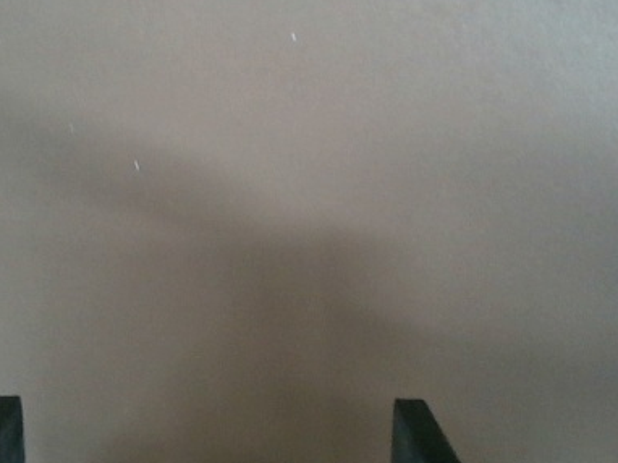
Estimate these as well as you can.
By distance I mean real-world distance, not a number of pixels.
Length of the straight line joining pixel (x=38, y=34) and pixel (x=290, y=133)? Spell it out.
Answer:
twelve centimetres
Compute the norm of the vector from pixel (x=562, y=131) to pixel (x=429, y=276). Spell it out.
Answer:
nine centimetres
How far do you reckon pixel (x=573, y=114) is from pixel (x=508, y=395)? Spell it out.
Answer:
sixteen centimetres
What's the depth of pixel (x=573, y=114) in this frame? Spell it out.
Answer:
thirty centimetres
